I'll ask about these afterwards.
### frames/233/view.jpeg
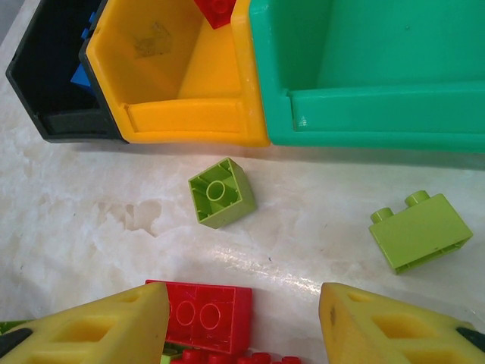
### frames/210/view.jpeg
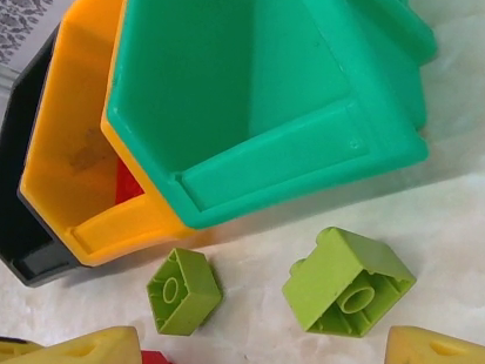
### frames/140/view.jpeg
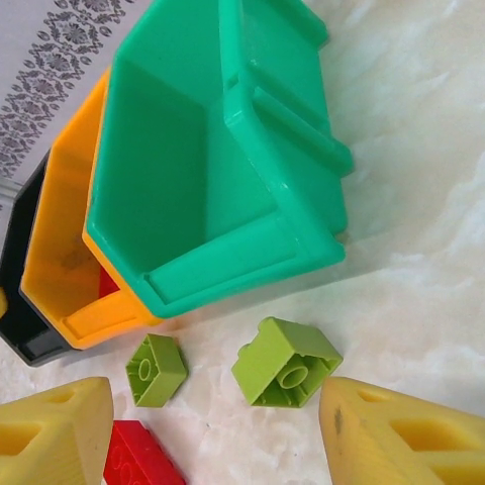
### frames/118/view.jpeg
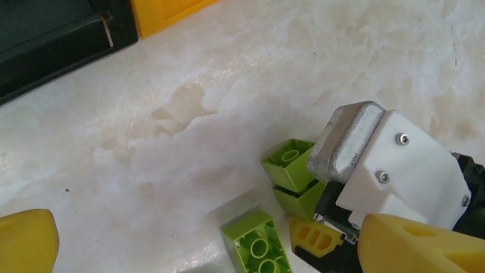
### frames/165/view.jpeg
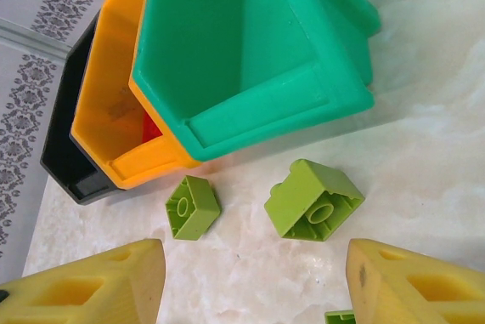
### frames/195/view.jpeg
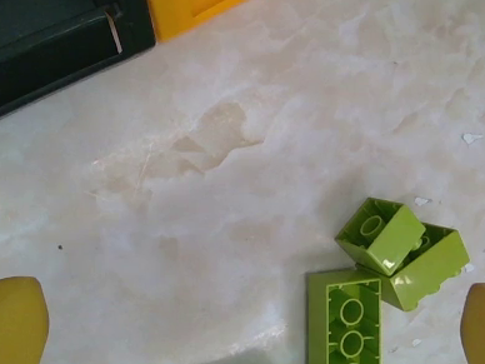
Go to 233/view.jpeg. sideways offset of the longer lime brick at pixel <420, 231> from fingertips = right 7.0 cm
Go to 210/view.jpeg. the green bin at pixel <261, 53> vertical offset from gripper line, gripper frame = up 2.0 cm
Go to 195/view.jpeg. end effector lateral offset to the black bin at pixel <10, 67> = left 8.8 cm
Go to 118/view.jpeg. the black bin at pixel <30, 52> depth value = 16.7 cm
